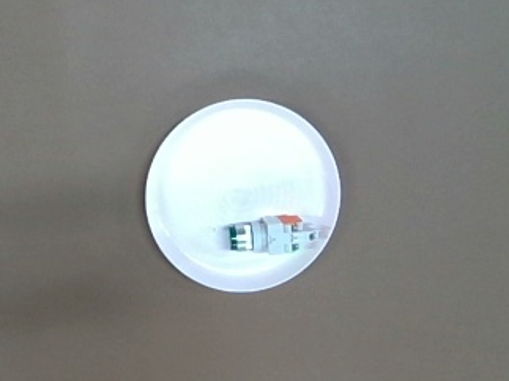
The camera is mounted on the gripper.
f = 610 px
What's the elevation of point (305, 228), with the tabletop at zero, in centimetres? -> 2.6
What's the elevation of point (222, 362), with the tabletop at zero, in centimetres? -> 0.0
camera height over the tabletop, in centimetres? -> 58.8
